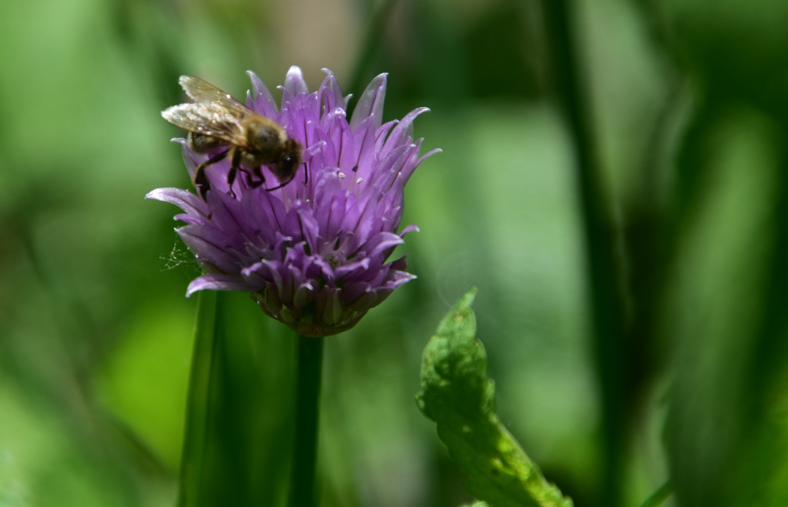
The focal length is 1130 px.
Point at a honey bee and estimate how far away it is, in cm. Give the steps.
Pixel: (234, 137)
Edges: (179, 104), (305, 182)
Apparent size = √((305 - 179)² + (182 - 104)²) = 148 px
Physical size ≈ 1.4 cm
Depth = focal length · physical size / apparent size = 1130 · 1.4 / 148 = 10.7 cm
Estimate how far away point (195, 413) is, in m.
0.117
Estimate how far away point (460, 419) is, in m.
0.100
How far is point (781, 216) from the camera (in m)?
0.125
